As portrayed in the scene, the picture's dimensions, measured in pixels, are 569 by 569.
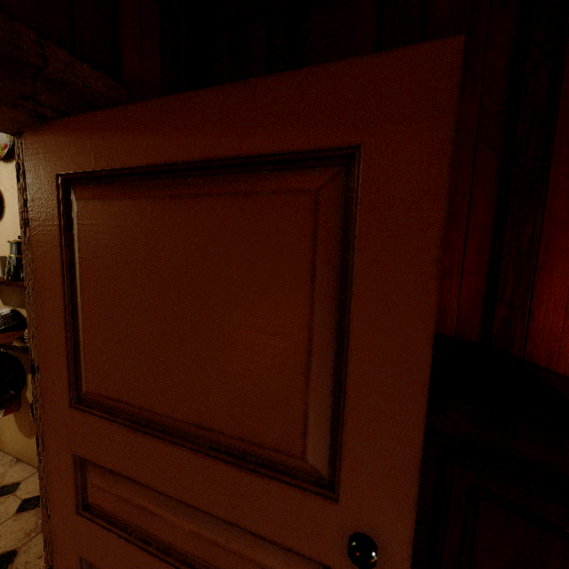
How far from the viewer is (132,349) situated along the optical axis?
2.46ft

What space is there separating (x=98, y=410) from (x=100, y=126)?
2.60 feet

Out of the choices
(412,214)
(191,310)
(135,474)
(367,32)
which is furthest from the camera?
(367,32)

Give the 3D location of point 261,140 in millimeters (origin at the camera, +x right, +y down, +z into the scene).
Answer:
(-45, -285, 561)

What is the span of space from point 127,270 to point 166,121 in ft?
1.21

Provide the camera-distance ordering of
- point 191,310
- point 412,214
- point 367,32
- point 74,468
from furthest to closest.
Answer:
point 367,32, point 74,468, point 191,310, point 412,214

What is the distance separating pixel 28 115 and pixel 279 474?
1103 mm

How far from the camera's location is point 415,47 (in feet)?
1.48

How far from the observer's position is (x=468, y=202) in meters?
1.03

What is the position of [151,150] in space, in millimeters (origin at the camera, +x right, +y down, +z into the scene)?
(-310, -312, 664)

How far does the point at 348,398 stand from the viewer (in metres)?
0.55

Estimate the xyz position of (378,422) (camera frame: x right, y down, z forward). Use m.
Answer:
(0.18, 0.26, 0.53)

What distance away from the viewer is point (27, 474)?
2203mm

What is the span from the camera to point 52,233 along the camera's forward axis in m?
0.83

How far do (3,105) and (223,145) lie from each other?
1.96 feet

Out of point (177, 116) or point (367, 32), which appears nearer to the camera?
point (177, 116)

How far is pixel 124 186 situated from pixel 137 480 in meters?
0.80

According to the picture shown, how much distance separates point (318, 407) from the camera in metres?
0.58

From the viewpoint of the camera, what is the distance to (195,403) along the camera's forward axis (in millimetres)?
690

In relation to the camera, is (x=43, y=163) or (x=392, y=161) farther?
(x=43, y=163)

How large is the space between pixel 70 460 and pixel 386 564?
3.10 ft

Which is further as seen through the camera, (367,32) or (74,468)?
(367,32)

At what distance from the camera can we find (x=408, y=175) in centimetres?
47
